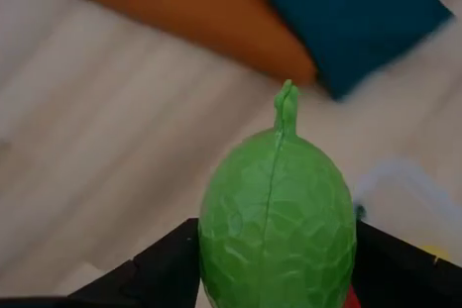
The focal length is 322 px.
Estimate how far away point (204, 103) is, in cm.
24.4
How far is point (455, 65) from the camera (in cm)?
28.5
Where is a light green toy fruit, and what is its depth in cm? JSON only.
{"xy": [276, 248], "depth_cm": 7.9}
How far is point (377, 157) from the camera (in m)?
0.275
